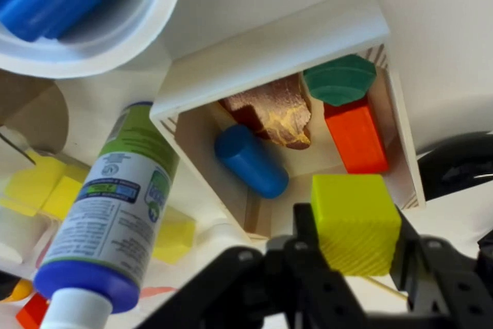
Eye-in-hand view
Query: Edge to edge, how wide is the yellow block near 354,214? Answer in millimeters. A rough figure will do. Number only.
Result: 32
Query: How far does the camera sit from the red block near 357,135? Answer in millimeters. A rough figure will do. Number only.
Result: 236
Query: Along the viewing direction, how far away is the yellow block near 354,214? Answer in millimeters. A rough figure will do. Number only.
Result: 144
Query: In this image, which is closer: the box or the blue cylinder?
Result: box
